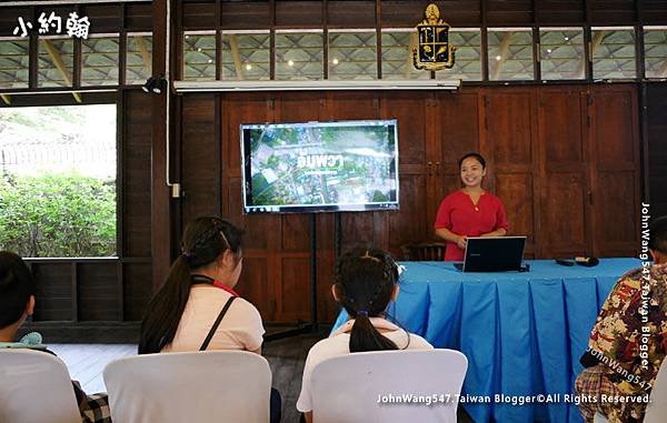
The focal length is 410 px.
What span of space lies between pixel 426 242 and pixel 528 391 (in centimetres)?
193

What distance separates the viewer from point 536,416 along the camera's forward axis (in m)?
2.13

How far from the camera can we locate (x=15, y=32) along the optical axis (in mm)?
4066

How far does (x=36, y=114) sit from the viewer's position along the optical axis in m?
4.16

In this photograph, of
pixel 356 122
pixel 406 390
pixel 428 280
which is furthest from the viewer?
pixel 356 122

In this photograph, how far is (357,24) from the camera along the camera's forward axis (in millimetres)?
4023

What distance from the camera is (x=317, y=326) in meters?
3.75

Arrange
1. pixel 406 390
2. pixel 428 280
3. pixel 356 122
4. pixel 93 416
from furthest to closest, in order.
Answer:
pixel 356 122
pixel 428 280
pixel 93 416
pixel 406 390

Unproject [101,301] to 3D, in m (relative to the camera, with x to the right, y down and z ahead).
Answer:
(-2.27, 0.88, 4.05)

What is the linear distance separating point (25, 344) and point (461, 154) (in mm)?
3592

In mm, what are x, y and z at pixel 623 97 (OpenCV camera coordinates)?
(2773, -1096, 3955)

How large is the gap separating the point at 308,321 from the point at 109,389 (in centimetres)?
304

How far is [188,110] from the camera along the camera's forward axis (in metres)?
4.00

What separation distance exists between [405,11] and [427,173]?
1608 millimetres

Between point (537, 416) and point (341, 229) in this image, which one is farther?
point (341, 229)

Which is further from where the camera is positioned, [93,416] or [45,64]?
[45,64]

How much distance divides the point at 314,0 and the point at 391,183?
78.4 inches

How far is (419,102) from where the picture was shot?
13.0 feet

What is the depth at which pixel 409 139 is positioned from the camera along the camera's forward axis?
12.9ft

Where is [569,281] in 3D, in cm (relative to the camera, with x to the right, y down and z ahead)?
(114, 34, 199)

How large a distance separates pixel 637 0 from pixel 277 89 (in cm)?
356

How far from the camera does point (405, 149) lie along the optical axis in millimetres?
3943

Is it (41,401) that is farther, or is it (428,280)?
(428,280)
